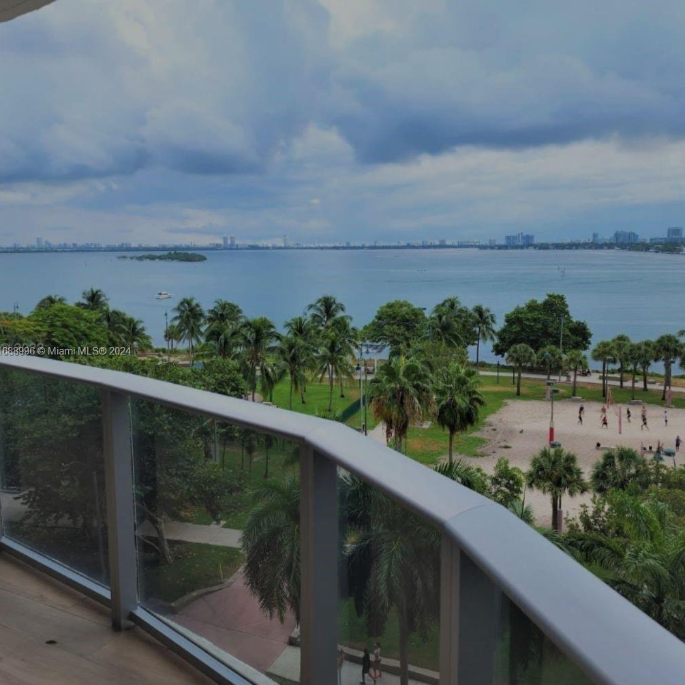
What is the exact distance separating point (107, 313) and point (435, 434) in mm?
26842

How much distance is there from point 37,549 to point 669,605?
14785 millimetres

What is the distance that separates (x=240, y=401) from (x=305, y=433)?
36 centimetres

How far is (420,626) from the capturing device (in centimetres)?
109

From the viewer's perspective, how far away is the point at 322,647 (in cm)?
147

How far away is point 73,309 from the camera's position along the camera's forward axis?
1743 inches

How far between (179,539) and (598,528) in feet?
87.9

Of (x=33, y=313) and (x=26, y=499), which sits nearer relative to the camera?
(x=26, y=499)

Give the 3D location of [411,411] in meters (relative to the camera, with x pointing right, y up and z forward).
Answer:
(3.00, -3.00, 28.96)

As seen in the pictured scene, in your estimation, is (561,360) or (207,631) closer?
(207,631)

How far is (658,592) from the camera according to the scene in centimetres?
1423

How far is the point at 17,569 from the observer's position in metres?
2.62

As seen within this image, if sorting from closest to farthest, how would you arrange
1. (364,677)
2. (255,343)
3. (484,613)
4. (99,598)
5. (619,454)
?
(484,613) → (364,677) → (99,598) → (619,454) → (255,343)

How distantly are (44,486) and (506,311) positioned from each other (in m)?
80.2

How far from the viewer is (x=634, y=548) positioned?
590 inches

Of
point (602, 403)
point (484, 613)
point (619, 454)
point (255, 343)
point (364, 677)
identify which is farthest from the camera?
point (602, 403)

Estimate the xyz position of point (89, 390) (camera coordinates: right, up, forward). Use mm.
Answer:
(-836, -158, 2213)

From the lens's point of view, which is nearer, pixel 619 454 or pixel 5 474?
pixel 5 474

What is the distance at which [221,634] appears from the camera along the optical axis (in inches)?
71.8

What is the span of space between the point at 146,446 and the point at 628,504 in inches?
704

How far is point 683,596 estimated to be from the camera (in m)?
14.2

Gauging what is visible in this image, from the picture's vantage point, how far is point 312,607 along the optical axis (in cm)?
147

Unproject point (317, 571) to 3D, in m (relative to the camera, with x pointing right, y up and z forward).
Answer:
(-0.06, -0.50, 1.46)
